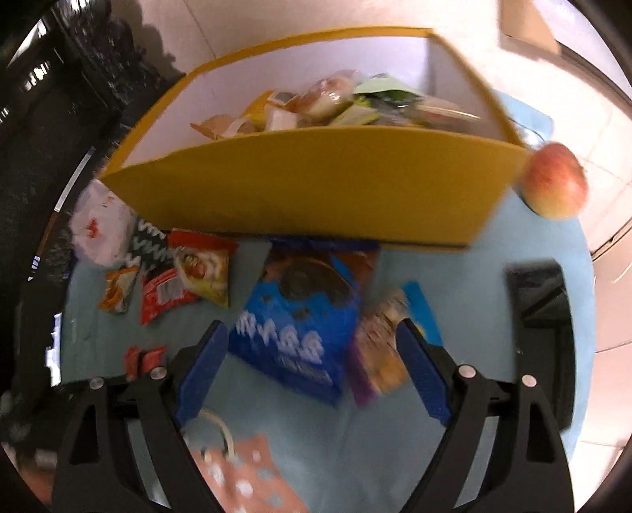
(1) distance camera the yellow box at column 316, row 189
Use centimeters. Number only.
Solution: 14.4
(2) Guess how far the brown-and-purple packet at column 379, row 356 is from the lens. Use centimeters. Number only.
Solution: 15.0
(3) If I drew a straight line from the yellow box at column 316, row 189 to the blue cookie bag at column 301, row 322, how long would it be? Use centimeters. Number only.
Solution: 8.0
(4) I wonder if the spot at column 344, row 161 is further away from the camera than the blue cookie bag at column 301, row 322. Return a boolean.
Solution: False
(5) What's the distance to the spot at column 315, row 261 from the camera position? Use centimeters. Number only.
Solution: 16.4
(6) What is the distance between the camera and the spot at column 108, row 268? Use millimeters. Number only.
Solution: 264
